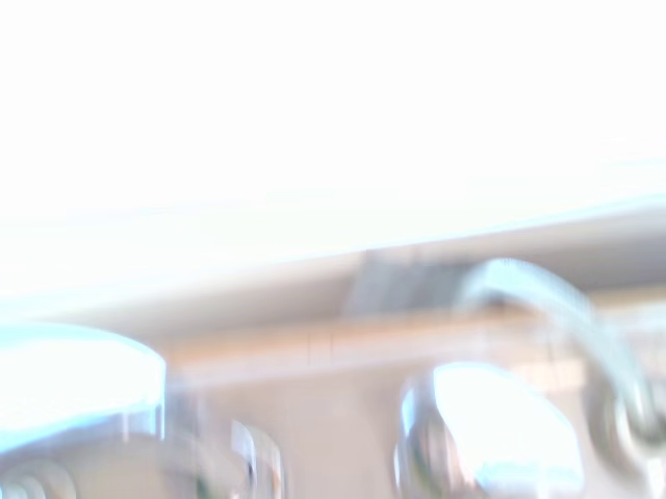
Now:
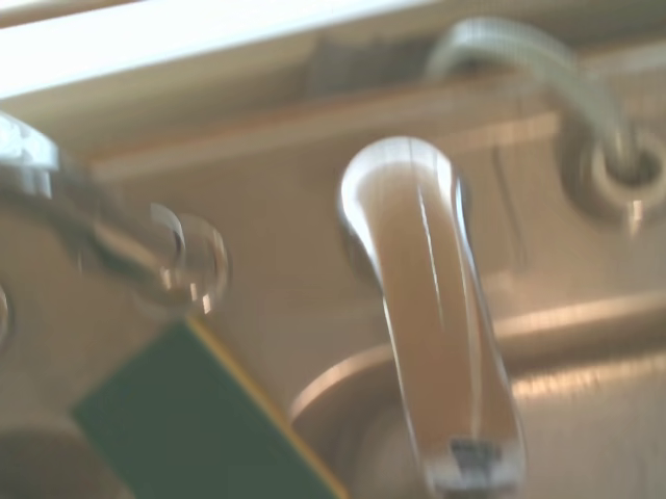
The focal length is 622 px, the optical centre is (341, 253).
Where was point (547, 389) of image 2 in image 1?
out of view
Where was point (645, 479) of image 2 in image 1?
out of view
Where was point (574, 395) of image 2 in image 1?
out of view
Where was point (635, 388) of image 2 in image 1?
out of view
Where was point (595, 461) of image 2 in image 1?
out of view
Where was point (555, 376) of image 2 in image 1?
out of view
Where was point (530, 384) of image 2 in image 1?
out of view
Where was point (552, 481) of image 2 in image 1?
out of view
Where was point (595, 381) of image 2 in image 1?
out of view
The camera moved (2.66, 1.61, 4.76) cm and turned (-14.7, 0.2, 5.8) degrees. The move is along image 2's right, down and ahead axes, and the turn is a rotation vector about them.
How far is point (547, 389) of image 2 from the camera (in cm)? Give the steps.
Same point in image 1: out of view, so can't triangulate
Estimated depth ≈ 46.1 cm
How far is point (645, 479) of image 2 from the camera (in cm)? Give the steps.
Same point in image 1: out of view, so can't triangulate
Estimated depth ≈ 44.8 cm
